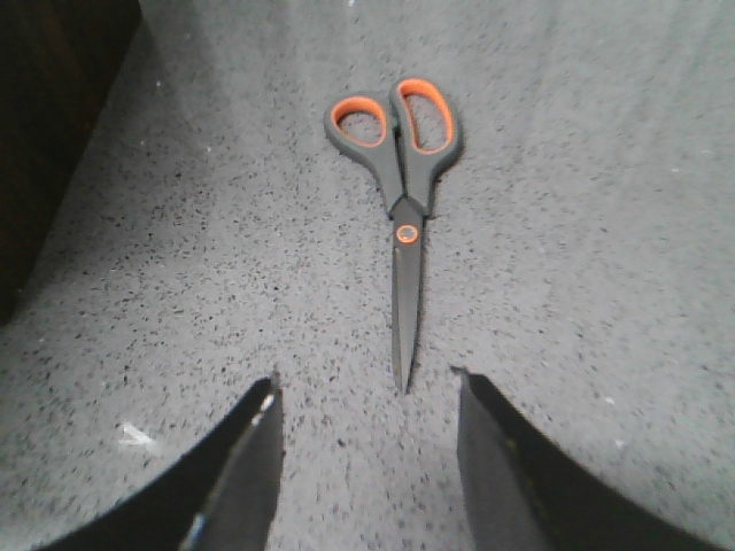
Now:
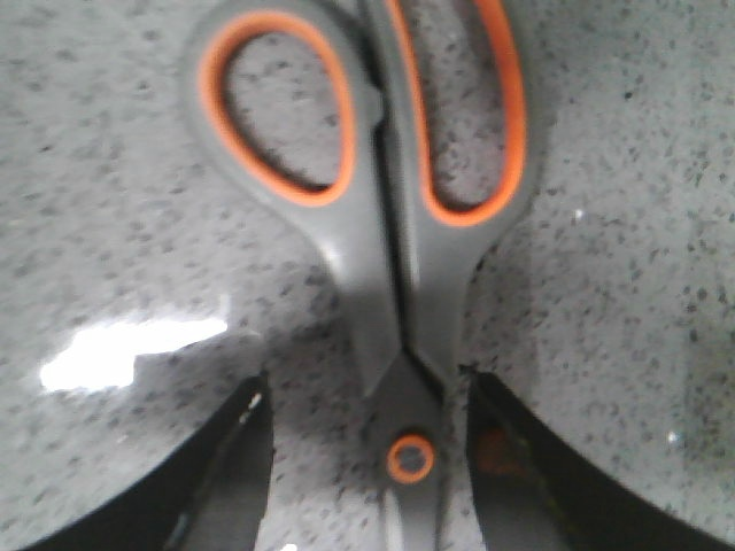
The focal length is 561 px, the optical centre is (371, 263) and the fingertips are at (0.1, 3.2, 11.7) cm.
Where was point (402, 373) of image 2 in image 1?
[404, 202]
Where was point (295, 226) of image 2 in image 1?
[361, 156]
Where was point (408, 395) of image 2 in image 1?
[406, 210]
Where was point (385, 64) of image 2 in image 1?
[398, 111]
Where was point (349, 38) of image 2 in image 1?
[385, 106]
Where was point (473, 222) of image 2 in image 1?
[433, 152]
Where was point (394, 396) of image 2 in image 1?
[400, 210]
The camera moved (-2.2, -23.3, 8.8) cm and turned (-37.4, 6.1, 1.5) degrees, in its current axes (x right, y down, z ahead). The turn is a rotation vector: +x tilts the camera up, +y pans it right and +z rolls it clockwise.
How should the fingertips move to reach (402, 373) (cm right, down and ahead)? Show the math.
Same point in image 1: (404, 202)
Lens distortion: small
Corrected for the turn = (404, 202) rotated by (37.4, -6.1, -1.5) degrees = (334, -272)
Parallax in y = -272 − 373 = -645 px
Pixels from centre = -272 − 263 = -535 px
Depth = (focal length × move down − pixels from centre × move ahead) ÷ parallax = (561 × (-23.3) − (-535) × 8.8) ÷ (-645) = (-13071.3 − (-4708)) ÷ (-645) = -8363.3 ÷ (-645) = 13.0 cm
Right of the camera = (x − centre x) × depth ÷ focal length = (402 − 371) × 13.0 ÷ 561 = 0.7 cm
Down from the camera = (y − centre y) × depth ÷ focal length = (373 − 263) × 13.0 ÷ 561 = 2.5 cm
From the fingertips = (right, down, depth) − fingertips = (0.7, 2.5, 13.0) − (0.1, 3.2, 11.7) = (0.6, -0.7, 1.3) cm
Between the fingers? maybe
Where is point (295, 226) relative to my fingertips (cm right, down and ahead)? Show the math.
Same point in image 1: (361, 156)
Lens distortion: small
Corrected for the turn = (361, 156) rotated by (37.4, -6.1, -1.5) degrees = (268, -368)
Parallax in y = -368 − 226 = -594 px
Pixels from centre = -368 − 263 = -631 px
Depth = (focal length × move down − pixels from centre × move ahead) ÷ parallax = (561 × (-23.3) − (-631) × 8.8) ÷ (-594) = (-13071.3 − (-5552.8)) ÷ (-594) = -7518.5 ÷ (-594) = 12.7 cm
Right of the camera = (x − centre x) × depth ÷ focal length = (295 − 371) × 12.7 ÷ 561 = -1.7 cm
Down from the camera = (y − centre y) × depth ÷ focal length = (226 − 263) × 12.7 ÷ 561 = -0.8 cm
From the fingertips = (right, down, depth) − fingertips = (-1.7, -0.8, 12.7) − (0.1, 3.2, 11.7) = (-1.8, -4.0, 1.0) cm
Between the fingers? no
